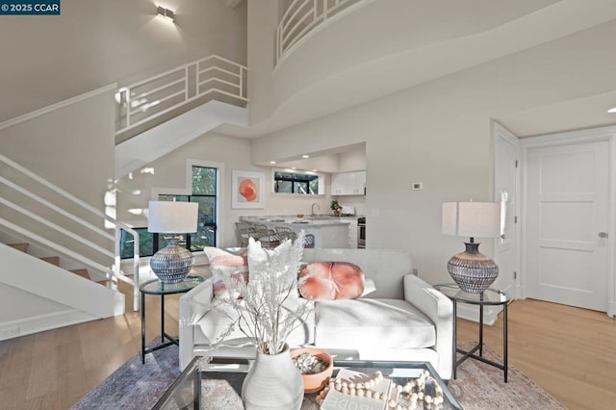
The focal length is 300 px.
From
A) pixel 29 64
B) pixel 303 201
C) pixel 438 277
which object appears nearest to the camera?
pixel 438 277

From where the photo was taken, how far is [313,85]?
358cm

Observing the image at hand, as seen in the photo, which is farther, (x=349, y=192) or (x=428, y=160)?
(x=349, y=192)

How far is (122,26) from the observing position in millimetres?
4973

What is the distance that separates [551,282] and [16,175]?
6924 mm

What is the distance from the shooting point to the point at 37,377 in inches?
85.7

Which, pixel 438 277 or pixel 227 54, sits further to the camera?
pixel 227 54

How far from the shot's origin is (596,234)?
3596mm

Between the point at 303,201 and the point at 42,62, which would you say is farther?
the point at 303,201

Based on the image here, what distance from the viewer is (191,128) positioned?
4.97 meters

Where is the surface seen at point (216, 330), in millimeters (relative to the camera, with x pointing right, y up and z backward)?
(-632, -863, -2086)

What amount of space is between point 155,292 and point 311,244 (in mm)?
3558

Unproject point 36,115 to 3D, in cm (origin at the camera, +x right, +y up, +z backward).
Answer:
(-333, 109, -372)

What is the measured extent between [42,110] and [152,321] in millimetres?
2936

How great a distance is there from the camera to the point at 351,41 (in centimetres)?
311

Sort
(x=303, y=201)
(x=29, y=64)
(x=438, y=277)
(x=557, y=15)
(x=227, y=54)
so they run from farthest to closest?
1. (x=303, y=201)
2. (x=227, y=54)
3. (x=29, y=64)
4. (x=438, y=277)
5. (x=557, y=15)

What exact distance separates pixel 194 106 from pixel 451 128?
4.67m

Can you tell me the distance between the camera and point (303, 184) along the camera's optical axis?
793 centimetres

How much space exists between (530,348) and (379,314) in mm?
1561

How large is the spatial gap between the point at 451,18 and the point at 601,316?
361 cm

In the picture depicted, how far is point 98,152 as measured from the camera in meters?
3.98

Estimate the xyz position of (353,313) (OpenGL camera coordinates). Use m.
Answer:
(0.33, -0.79, -2.22)

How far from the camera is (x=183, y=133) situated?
16.1 feet
